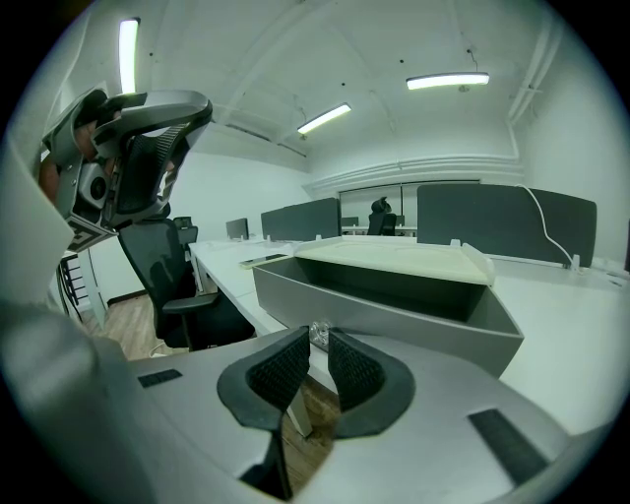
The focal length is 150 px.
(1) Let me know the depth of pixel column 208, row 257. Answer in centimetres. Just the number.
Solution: 63.5
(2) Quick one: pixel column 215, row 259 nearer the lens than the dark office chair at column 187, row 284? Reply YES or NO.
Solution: YES
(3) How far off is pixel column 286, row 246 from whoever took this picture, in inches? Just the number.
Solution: 31.4
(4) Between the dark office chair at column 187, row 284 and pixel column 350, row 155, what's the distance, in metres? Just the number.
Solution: 4.105
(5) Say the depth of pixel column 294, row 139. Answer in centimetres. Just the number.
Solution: 355.8
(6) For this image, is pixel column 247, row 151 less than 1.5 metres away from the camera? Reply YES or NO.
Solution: NO
